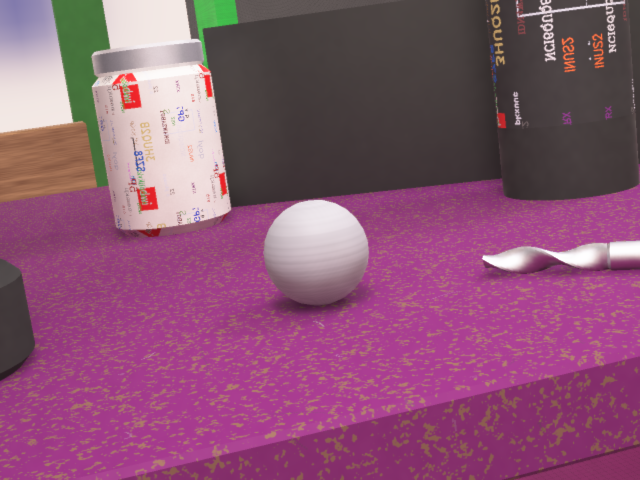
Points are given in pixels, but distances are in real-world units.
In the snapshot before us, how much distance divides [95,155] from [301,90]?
2.879 m

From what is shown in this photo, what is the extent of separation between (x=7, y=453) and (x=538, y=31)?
35.5cm

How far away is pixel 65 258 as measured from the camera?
53.2 centimetres

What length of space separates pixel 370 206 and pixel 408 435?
32.9 centimetres

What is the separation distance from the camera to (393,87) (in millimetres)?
611

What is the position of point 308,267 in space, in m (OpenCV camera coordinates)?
(-0.004, 0.010, 0.340)

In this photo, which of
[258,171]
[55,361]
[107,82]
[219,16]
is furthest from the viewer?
[219,16]

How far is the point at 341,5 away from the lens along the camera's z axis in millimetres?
4688

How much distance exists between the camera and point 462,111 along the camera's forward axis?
608mm

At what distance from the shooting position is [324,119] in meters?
0.622

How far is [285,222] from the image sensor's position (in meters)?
0.347

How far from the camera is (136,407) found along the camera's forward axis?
0.274 metres

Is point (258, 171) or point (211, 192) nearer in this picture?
point (211, 192)

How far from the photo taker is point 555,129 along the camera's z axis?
0.504 m

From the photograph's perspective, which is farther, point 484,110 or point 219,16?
point 219,16

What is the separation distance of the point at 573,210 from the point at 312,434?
27.6 cm

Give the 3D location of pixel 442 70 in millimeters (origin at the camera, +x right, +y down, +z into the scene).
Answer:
(78, -108, 604)

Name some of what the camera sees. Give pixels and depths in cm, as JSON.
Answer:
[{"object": "ball", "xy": [316, 252], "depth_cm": 33.9}]
